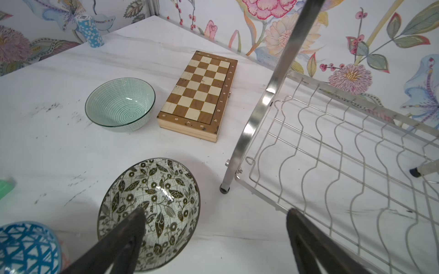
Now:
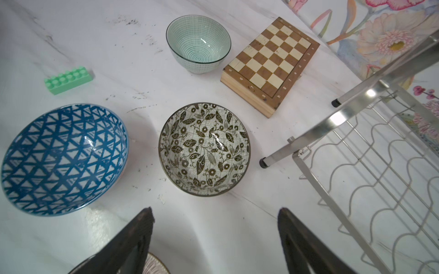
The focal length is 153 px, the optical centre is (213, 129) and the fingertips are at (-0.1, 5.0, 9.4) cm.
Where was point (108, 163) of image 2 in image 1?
out of view
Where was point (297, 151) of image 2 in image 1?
[235, 172]
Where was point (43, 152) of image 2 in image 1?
out of view
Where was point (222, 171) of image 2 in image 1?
[182, 221]
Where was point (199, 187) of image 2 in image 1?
[159, 254]
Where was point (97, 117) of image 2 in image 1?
[18, 235]
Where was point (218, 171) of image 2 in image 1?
[179, 222]
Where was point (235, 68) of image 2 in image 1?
[168, 111]
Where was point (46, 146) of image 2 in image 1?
out of view
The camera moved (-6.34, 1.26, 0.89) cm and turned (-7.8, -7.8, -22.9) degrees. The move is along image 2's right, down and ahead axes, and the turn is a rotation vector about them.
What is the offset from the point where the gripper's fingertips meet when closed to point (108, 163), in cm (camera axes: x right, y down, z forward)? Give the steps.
Same point in image 1: out of view, so can't triangulate
Estimated depth: about 21.2 cm
Right of the camera: about -14.6 cm
Down from the camera: about 4.4 cm
From the fingertips = (right, down, depth) - fingertips = (-14.6, 4.4, 21.2) - (-0.1, 5.0, 9.4) = (-14.5, -0.6, 11.8) cm
Is that point where the fingertips would close? no
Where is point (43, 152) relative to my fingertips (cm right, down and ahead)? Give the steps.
Same point in image 1: out of view, so can't triangulate
Estimated depth: about 18.6 cm
Right of the camera = (x - centre x) * depth / focal length = (43 - 213) * 18.6 / 153 = -20.7 cm
Down from the camera = (y - centre y) * depth / focal length = (152 - 129) * 18.6 / 153 = 2.8 cm
From the fingertips = (right, down, depth) - fingertips = (-20.7, 2.8, 18.6) - (-0.1, 5.0, 9.4) = (-20.6, -2.2, 9.2) cm
Is that point where the fingertips would close? no
